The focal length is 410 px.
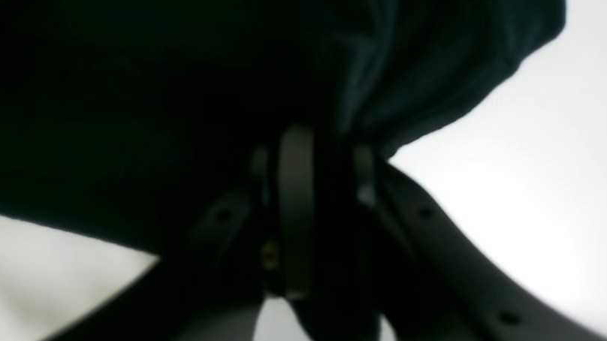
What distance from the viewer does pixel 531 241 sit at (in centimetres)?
11.8

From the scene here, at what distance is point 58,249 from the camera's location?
13.1 centimetres

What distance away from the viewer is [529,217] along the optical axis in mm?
119

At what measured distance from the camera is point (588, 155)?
11.6cm

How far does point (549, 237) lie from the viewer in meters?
0.117

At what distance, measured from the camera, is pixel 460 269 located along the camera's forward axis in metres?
0.065

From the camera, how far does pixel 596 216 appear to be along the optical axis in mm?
115

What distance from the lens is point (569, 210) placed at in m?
0.117

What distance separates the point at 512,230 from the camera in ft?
0.391
